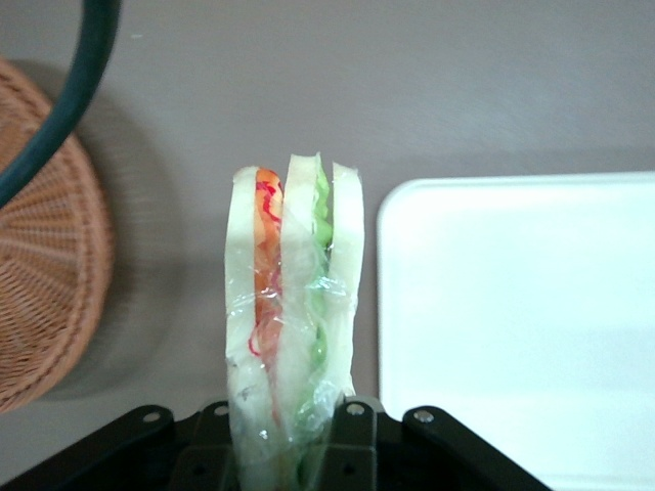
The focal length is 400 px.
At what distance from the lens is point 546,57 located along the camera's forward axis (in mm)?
284

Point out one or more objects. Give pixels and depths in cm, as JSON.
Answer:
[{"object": "reddish-brown wicker basket", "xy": [46, 276], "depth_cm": 32.9}, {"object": "sandwich", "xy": [294, 327], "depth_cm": 12.6}, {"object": "cream tray", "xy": [522, 317], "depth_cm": 31.1}]

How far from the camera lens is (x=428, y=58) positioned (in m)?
0.291

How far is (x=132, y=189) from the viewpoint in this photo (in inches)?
12.87

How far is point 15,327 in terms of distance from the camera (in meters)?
0.342

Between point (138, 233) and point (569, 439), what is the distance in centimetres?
39.5

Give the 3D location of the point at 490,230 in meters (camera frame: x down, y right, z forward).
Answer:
(-0.015, 0.123, 0.303)

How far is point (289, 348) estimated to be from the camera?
4.89 inches

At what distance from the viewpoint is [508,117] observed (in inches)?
11.50

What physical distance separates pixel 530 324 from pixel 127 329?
33.8 cm

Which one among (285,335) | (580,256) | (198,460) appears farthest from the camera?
(580,256)

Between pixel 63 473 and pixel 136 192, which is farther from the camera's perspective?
pixel 136 192

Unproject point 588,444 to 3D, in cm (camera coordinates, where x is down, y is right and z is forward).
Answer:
(15.8, 21.1, 32.2)

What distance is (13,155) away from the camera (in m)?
0.312

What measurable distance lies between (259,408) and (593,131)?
303 millimetres

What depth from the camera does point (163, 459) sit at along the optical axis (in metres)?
0.089

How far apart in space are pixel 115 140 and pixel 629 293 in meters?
0.423

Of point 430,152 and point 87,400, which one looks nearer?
point 430,152
